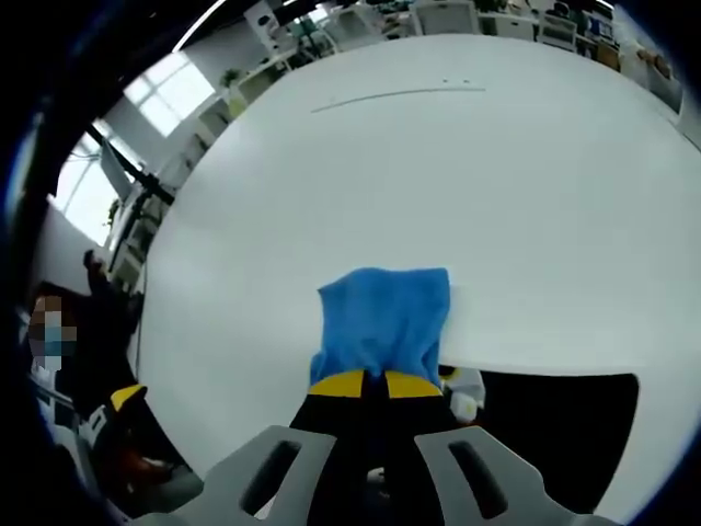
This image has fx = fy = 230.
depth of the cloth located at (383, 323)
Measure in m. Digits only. 0.110
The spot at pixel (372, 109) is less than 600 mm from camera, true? yes
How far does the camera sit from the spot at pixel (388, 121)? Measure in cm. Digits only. 25.3
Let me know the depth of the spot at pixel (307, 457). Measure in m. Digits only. 0.048
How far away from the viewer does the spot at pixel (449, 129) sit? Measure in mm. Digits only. 211
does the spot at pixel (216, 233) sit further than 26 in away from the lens no
